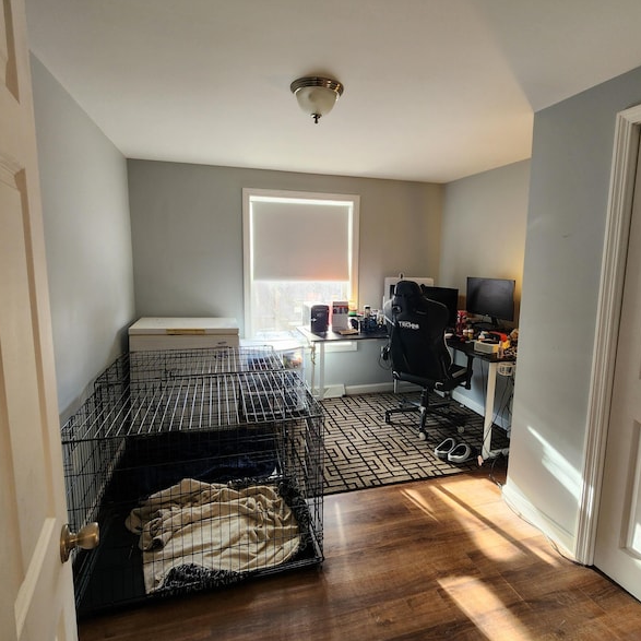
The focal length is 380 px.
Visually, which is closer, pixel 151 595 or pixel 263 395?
pixel 151 595

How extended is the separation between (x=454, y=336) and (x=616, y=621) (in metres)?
2.05

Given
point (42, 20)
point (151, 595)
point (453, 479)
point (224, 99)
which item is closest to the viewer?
point (42, 20)

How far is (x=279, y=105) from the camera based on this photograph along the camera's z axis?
6.74ft

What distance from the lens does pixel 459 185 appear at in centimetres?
390

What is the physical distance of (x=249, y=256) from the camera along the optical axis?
3692 mm

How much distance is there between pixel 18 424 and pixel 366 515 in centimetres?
206

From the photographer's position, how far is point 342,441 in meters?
3.11

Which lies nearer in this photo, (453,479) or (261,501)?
(261,501)

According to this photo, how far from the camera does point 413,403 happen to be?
3863 millimetres

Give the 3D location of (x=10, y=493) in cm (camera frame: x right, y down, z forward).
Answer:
(-43, 24, 55)

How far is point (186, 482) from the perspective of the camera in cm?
229

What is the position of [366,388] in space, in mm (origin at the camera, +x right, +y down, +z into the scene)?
(513, 745, 4220)

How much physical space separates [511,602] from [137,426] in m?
2.27

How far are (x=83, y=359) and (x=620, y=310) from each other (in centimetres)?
273

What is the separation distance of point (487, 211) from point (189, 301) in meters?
2.94

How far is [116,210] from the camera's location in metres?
2.92

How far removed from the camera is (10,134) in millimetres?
583

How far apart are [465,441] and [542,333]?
1.38 meters

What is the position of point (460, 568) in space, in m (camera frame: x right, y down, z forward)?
(0.68, 1.20, 1.86)

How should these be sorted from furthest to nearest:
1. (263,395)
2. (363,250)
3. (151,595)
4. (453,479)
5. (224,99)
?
(363,250) → (263,395) → (453,479) → (224,99) → (151,595)

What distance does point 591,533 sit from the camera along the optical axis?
1834 mm

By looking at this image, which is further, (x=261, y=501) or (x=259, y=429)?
(x=259, y=429)
